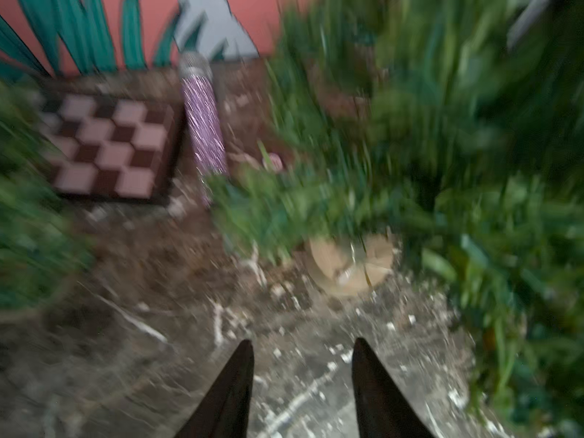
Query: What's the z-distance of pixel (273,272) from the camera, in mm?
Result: 298
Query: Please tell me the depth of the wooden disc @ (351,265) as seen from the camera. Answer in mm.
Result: 256
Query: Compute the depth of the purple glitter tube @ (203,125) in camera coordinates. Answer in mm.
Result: 329
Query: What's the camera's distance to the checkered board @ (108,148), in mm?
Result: 309
